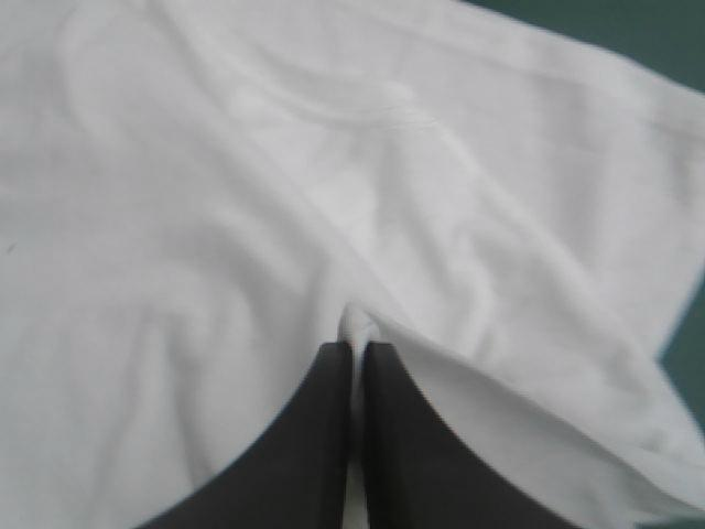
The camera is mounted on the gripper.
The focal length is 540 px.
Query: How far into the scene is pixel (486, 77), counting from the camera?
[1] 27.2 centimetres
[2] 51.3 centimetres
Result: 1
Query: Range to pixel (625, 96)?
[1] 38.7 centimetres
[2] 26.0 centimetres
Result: 2
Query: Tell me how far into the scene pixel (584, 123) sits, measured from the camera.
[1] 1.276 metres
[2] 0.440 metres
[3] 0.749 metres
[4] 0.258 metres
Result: 4
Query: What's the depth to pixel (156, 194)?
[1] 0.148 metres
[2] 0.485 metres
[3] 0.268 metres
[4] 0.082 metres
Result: 3
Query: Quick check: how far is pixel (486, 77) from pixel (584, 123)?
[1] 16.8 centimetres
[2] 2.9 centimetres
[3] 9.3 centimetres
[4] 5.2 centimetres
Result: 4
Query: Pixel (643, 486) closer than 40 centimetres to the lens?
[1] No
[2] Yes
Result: 2
